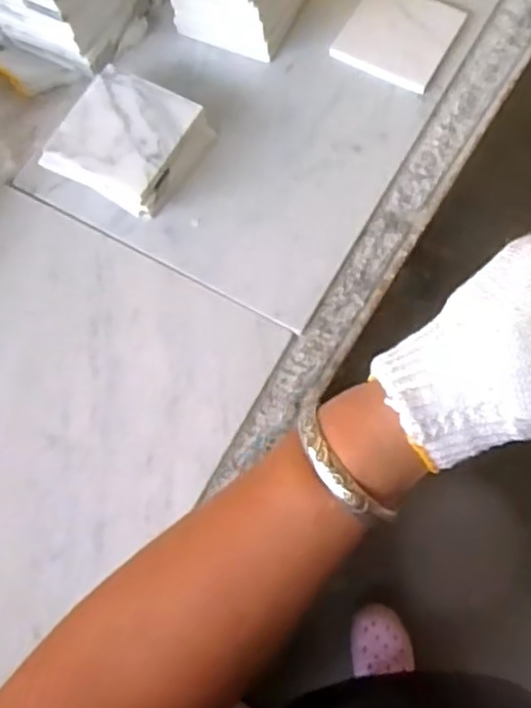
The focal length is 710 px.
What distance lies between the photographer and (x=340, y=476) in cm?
28.2

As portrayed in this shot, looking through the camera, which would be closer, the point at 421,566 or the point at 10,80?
the point at 10,80

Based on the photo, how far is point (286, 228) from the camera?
0.610 m

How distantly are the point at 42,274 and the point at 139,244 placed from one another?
8.5 cm

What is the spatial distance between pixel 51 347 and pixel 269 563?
36.6cm

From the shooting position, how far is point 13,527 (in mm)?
562

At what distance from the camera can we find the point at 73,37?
2.008 ft

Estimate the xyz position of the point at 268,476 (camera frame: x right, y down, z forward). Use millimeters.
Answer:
(3, 49, 298)

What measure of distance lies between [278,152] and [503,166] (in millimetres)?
1062

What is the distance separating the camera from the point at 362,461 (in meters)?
0.281

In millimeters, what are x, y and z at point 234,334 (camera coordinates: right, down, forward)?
(-23, -19, 589)

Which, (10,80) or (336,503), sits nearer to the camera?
(336,503)

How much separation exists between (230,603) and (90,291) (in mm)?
382

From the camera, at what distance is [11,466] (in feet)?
1.881

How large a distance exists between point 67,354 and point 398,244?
0.961ft

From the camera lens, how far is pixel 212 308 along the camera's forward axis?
0.595 metres

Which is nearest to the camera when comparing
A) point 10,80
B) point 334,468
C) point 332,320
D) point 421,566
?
point 334,468

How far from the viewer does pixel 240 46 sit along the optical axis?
638 millimetres

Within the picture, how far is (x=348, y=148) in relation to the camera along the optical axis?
62.2 cm

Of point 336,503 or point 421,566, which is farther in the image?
point 421,566

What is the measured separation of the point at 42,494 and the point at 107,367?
0.106 m

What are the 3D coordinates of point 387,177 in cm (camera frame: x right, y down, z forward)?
(11.0, -16.0, 61.4)

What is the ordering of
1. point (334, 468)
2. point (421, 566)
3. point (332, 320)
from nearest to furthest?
point (334, 468) → point (332, 320) → point (421, 566)
